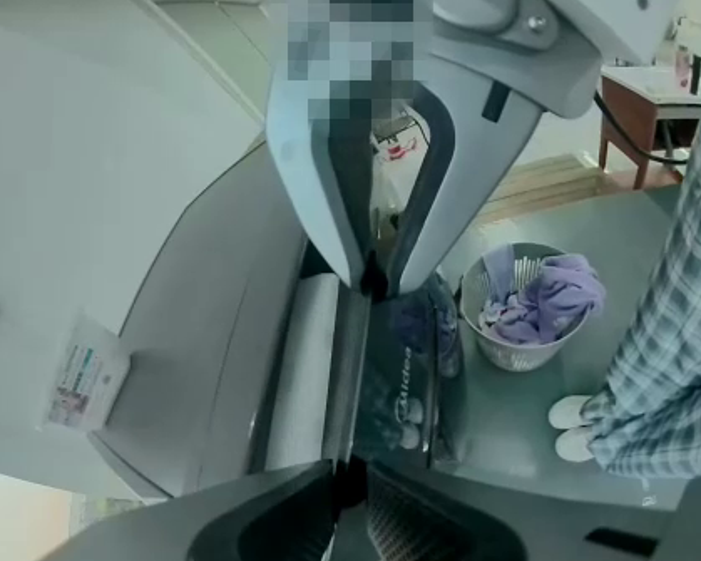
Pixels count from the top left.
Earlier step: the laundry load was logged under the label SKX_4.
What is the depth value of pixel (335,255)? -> ~12.3cm.
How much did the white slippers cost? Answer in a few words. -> Can't tell from the photo
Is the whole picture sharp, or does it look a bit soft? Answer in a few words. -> A bit soft
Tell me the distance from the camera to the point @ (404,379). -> ~12.2cm.
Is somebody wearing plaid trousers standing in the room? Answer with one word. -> Yes
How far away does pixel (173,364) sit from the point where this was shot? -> ~20.0cm.
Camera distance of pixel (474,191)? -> ~9.4cm.
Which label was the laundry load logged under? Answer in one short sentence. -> The laundry load was logged under SKX_4.
